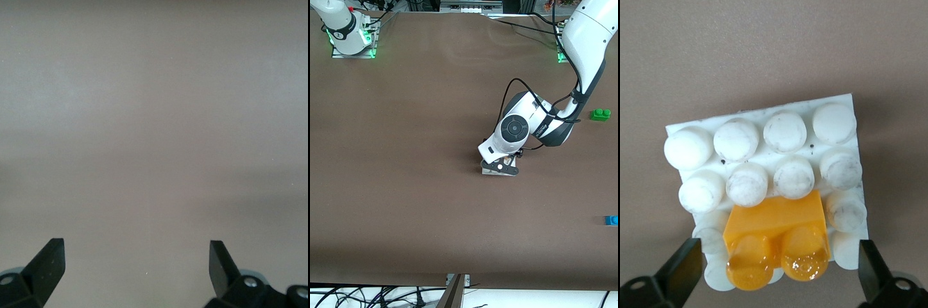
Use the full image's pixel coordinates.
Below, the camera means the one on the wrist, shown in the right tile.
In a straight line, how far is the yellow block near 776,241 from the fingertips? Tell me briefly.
The gap between the jaw tips and the yellow block near 776,241 is about 0.7cm.

